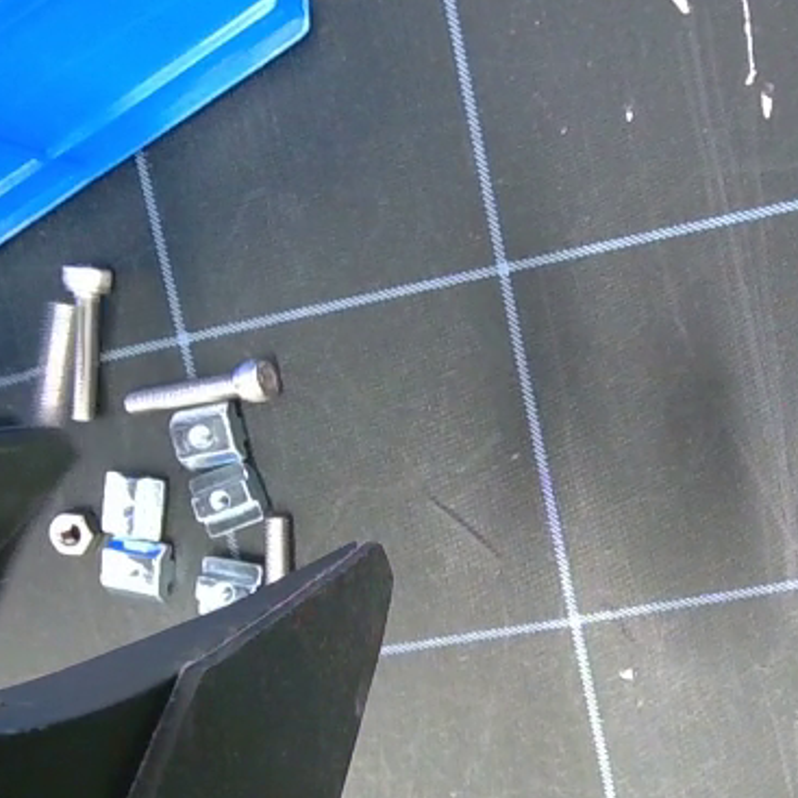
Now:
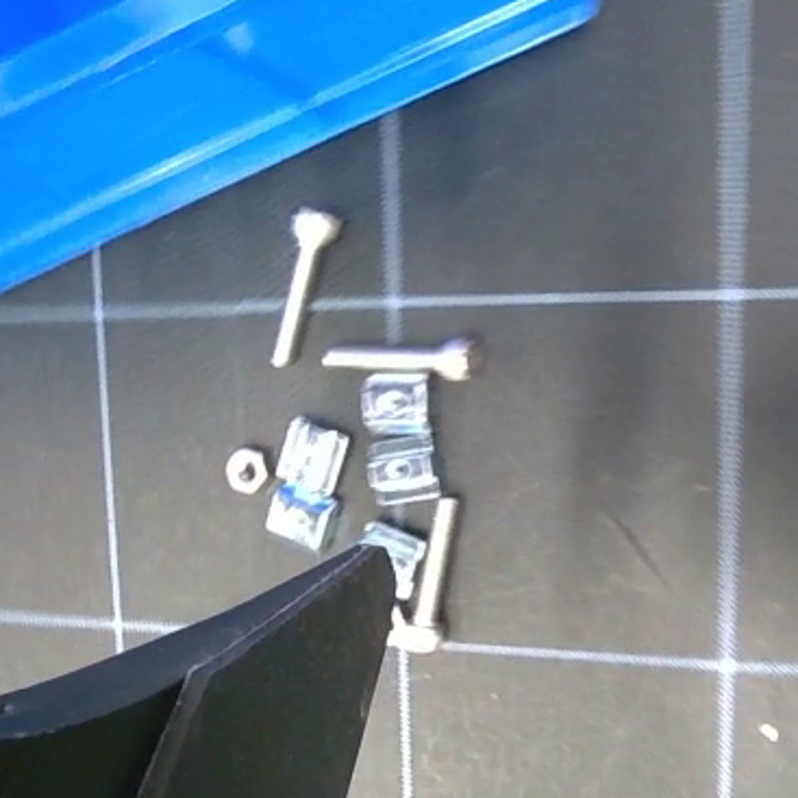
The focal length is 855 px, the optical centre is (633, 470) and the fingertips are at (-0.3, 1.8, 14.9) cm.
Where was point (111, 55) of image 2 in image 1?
out of view
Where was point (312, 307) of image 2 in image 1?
[102, 359]
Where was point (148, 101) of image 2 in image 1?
out of view
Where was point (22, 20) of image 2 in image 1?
out of view
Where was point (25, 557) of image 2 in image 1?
out of view
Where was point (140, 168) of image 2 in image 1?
out of view
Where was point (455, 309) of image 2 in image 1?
[244, 334]
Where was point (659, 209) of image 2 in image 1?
[419, 200]
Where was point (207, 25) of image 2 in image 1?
out of view
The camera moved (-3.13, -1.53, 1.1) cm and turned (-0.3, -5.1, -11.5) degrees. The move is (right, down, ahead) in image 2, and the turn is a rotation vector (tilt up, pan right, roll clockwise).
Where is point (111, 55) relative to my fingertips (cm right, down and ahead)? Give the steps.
Match in image 1: out of view, so can't triangulate
Estimated depth ≈ 17.9 cm
Right of the camera ≈ -11.1 cm
Down from the camera ≈ -8.8 cm
From the fingertips = (right, down, depth) - fingertips = (-11.1, -8.8, 17.9) - (-0.3, 1.8, 14.9) = (-10.8, -10.6, 3.0) cm
Between the fingers? no
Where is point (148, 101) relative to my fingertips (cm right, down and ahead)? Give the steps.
Match in image 1: out of view, so can't triangulate
Estimated depth ≈ 21.0 cm
Right of the camera ≈ -12.1 cm
Down from the camera ≈ -9.2 cm
From the fingertips = (right, down, depth) - fingertips = (-12.1, -9.2, 21.0) - (-0.3, 1.8, 14.9) = (-11.8, -11.0, 6.1) cm
Between the fingers? no
